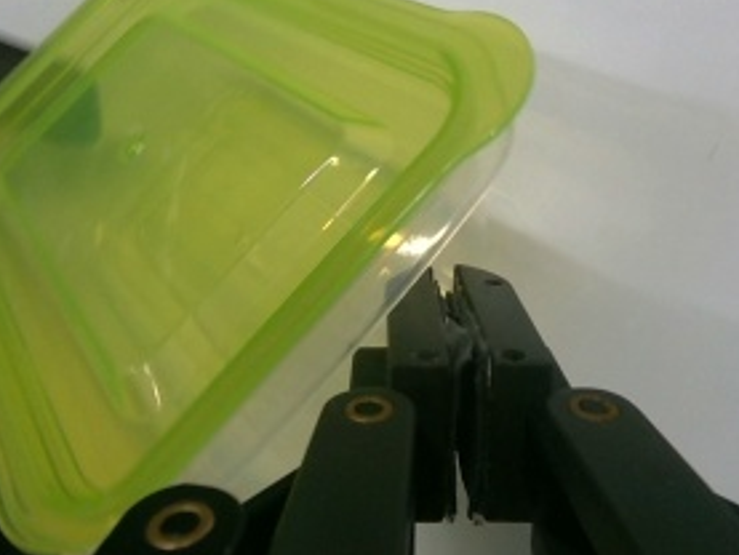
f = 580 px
[request] Please tell me the depth of the container at 190,244 as seen from the camera. I need it in centimeters.
[reply] In this image, the depth of the container at 190,244 is roughly 18.8cm.
[request] Please tell me the depth of the spot at pixel 692,126 as seen from the camera. I need it in centimeters.
[reply] In this image, the depth of the spot at pixel 692,126 is roughly 13.1cm.
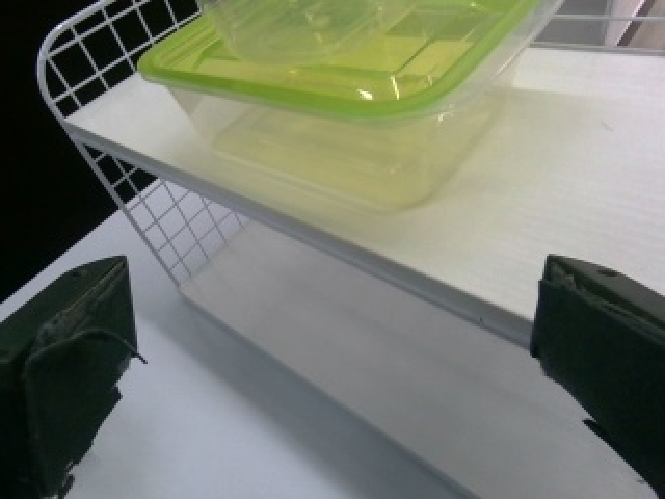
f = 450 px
[request] Please tell me the depth of the lime-green lid at 354,94 as seen from the camera. I need it in centimeters.
[reply] In this image, the depth of the lime-green lid at 354,94 is roughly 13.5cm.
[request] Please tell me the depth of the spot at pixel 497,350 as seen from the camera. I need it in centimeters.
[reply] In this image, the depth of the spot at pixel 497,350 is roughly 32.4cm.
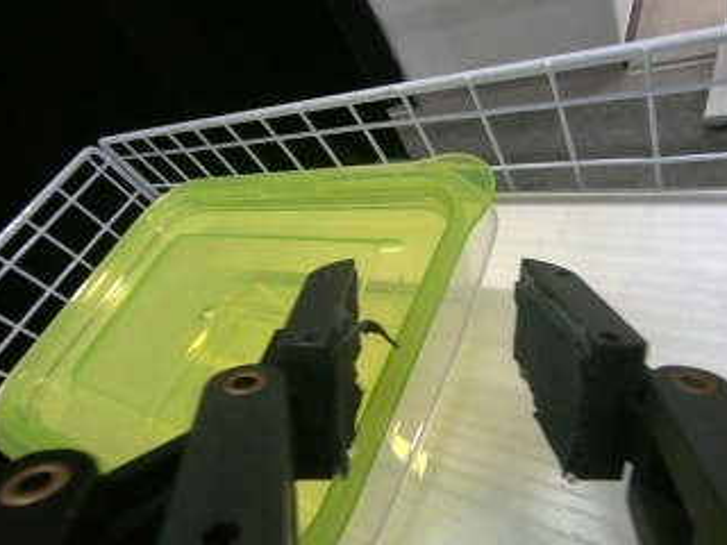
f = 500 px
[request] Please tell me the depth of the white shelf board at 714,273 as seen from the camera. I need it in centimeters.
[reply] In this image, the depth of the white shelf board at 714,273 is roughly 12.6cm.
[request] Please tell me the depth of the spot at pixel 89,107 as seen from the camera. I need it in centimeters.
[reply] In this image, the depth of the spot at pixel 89,107 is roughly 114.7cm.
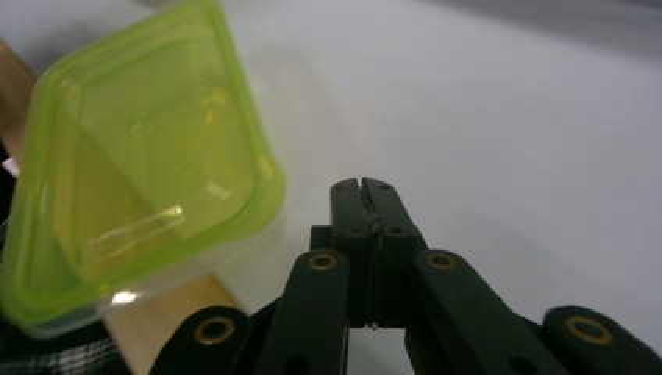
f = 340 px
[request] Please tell me the depth of the container at 142,178 as seen from the camera. I need it in centimeters.
[reply] In this image, the depth of the container at 142,178 is roughly 19.8cm.
[request] Please tell me the depth of the spot at pixel 551,177 as seen from the camera. I need it in centimeters.
[reply] In this image, the depth of the spot at pixel 551,177 is roughly 14.7cm.
